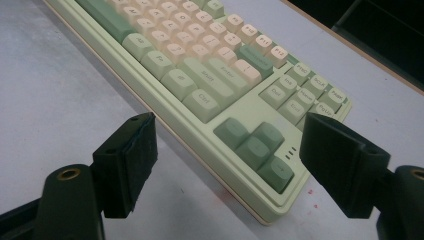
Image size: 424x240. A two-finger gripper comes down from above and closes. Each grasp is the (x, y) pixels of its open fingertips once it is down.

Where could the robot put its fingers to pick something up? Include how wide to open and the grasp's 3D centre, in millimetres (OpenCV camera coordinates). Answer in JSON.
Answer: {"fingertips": [[311, 108], [323, 73]], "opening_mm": 64, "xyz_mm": [98, -28, 198]}

